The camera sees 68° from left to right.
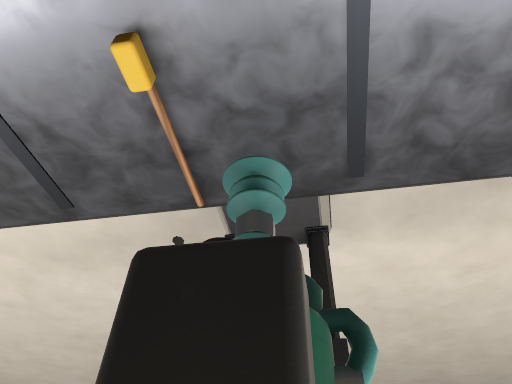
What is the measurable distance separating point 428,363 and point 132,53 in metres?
3.863

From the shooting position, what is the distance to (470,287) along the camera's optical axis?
242.7 centimetres

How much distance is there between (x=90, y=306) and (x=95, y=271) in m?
0.523

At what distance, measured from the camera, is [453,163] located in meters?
0.551

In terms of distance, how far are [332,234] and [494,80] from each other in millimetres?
1644

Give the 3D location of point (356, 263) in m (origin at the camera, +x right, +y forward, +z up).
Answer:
(0.600, 2.254, -0.427)

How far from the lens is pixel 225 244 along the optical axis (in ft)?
0.221

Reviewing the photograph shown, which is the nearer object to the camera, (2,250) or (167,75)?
(167,75)

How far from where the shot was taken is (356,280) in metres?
2.397

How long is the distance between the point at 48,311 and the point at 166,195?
276.7 cm

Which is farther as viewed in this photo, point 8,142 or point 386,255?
point 386,255

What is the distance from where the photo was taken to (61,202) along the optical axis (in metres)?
0.631

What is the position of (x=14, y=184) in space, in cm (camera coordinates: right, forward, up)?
(-38.8, 60.6, 1.2)

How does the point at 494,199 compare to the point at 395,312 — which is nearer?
the point at 494,199

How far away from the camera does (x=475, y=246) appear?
2.101 meters

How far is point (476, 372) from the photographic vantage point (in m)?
3.566

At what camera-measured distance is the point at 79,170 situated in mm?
580

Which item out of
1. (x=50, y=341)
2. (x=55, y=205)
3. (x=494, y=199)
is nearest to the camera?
(x=55, y=205)

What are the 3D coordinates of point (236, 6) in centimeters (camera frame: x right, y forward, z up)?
(-2.1, 39.8, 19.6)

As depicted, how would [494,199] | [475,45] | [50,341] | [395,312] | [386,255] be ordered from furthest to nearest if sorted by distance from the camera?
1. [50,341]
2. [395,312]
3. [386,255]
4. [494,199]
5. [475,45]

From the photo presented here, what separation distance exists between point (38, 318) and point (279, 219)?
3405 mm

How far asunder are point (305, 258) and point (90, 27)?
1.958 m

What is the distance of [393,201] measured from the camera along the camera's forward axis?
184.6cm
